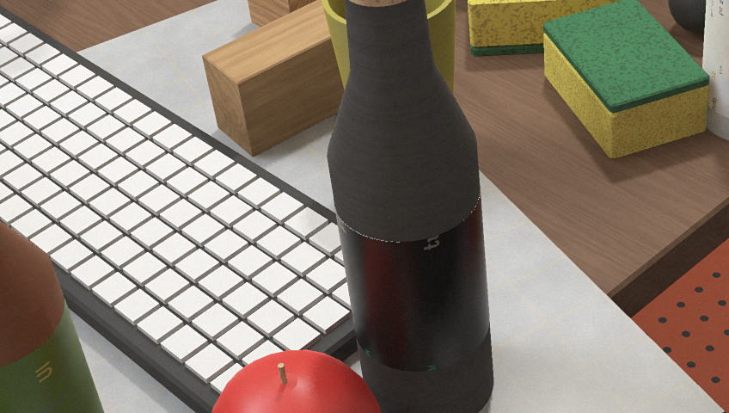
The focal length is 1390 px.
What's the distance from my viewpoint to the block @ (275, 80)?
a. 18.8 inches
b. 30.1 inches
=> b
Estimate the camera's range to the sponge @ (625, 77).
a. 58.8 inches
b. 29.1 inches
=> b
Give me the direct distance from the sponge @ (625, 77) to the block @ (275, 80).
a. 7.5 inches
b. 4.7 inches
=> a
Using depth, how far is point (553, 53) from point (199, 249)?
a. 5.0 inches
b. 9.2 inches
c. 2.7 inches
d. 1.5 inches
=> b
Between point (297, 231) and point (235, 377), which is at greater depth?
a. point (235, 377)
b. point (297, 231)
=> b
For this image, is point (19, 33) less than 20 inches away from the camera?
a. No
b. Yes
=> a
